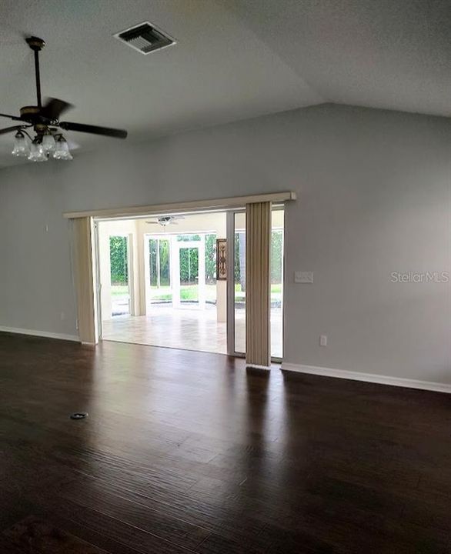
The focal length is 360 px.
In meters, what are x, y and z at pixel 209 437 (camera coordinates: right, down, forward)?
(-0.13, 1.34, 2.99)

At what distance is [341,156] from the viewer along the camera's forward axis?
4320 mm

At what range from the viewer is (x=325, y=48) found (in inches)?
110

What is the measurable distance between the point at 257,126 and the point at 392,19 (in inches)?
108

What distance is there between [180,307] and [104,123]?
635 cm

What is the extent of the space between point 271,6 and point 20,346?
20.4ft

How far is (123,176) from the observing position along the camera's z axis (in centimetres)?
593

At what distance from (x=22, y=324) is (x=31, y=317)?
32 cm

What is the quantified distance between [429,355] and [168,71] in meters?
4.04

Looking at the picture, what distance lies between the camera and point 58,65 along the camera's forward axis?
3.24 metres

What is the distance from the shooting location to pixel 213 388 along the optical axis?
409 centimetres

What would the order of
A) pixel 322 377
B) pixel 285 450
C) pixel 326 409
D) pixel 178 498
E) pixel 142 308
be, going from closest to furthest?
pixel 178 498, pixel 285 450, pixel 326 409, pixel 322 377, pixel 142 308

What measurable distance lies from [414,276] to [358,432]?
1929 millimetres

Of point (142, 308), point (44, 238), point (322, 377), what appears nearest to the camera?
point (322, 377)

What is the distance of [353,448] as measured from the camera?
279cm

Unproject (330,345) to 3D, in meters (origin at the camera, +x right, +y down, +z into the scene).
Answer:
(1.32, 0.87, 4.51)

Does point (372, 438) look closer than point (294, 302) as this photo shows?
Yes

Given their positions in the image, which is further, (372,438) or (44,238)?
(44,238)

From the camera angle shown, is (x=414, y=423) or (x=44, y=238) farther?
(x=44, y=238)

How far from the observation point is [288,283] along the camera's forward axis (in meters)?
4.75

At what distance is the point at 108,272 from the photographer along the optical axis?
28.9 ft

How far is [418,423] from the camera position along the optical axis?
126 inches

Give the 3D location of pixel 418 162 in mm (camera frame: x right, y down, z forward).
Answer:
(2114, -1253, 3932)
